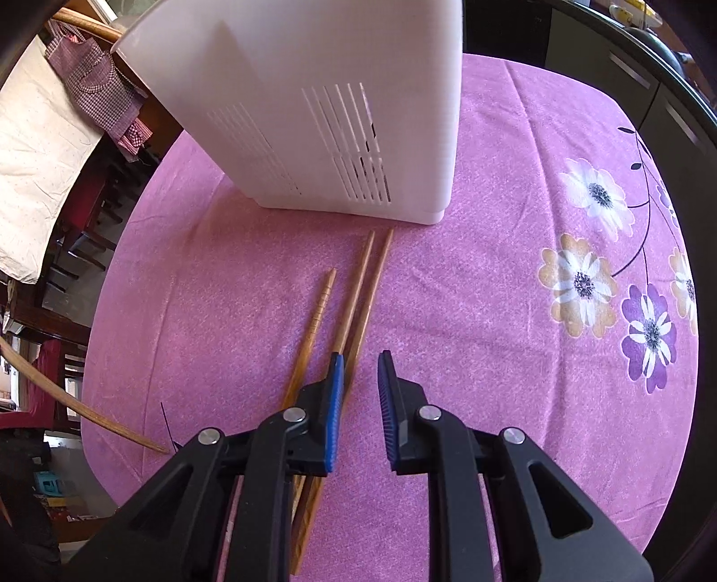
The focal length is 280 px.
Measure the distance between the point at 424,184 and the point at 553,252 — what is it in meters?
0.092

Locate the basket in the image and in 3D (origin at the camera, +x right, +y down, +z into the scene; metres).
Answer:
[314, 112], at (-0.016, -0.071, 0.089)

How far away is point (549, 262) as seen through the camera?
0.436 feet

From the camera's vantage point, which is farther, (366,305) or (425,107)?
(366,305)

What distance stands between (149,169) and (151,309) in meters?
2.254

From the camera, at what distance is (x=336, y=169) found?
123 millimetres

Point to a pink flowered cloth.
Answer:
(583, 278)

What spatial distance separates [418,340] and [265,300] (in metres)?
0.093

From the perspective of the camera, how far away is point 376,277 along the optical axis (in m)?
0.150

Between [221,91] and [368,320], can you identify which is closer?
[221,91]

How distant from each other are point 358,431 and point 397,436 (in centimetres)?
6.4

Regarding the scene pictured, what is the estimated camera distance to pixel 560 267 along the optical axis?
0.130 m

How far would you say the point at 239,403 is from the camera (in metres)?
0.147

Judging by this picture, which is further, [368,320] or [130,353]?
[130,353]

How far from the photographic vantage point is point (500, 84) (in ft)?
0.620

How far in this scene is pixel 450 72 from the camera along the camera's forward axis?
2.40 inches

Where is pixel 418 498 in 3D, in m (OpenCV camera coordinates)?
(0.032, 0.104, 0.111)

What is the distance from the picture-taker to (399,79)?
6.6cm

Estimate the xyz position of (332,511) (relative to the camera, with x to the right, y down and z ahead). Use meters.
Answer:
(-0.013, 0.118, 0.116)
